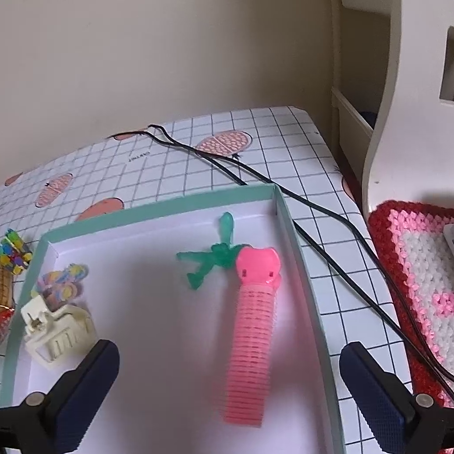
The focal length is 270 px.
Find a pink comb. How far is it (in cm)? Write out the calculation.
Location: (257, 266)
Edges: (233, 334), (270, 337)
Apparent size = sqrt((270 - 233)^2 + (337 - 334)^2) = 37 px
Actual size: about 2.0 cm
Distance from the camera = focal length * actual size / apparent size = 270 * 2.0 / 37 = 14.6 cm
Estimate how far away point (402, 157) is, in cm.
17.5
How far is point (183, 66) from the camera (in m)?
0.352
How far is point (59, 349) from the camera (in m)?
0.159
